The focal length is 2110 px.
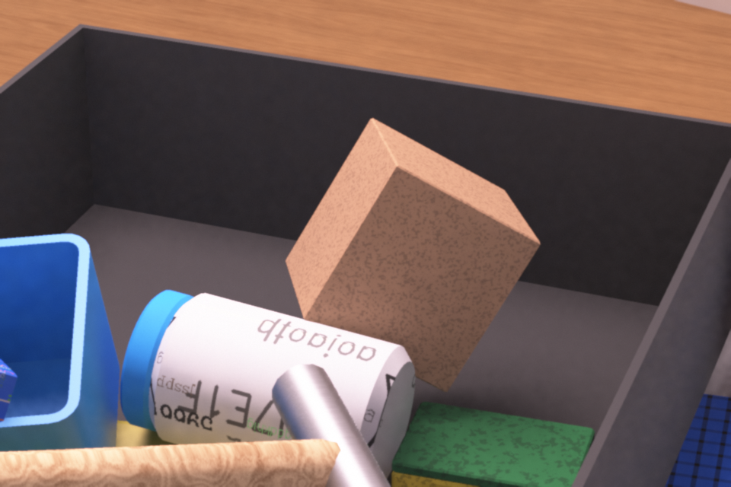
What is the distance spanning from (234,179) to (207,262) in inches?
2.16

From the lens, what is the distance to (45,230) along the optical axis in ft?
4.056

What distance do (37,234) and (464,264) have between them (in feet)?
1.078

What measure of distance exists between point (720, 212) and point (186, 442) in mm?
292

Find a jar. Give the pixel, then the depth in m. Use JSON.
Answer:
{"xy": [236, 365], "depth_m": 0.972}

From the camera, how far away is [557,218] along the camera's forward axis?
3.887ft

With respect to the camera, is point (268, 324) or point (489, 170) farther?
point (489, 170)

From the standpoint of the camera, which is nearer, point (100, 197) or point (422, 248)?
point (422, 248)

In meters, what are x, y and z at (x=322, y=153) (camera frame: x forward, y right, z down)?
(1.219, -0.025, -0.052)

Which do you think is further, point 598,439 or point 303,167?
point 303,167

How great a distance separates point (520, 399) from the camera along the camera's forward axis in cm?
110.2

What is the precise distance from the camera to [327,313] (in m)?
1.000

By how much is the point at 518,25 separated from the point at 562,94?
28.6 cm

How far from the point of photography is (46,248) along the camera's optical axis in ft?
3.261

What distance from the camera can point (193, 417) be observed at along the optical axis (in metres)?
0.979

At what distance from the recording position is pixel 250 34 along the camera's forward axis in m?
3.536

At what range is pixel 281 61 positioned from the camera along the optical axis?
1.201 metres

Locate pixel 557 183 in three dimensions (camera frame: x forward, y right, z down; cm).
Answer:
(117.5, 10.7, -3.4)
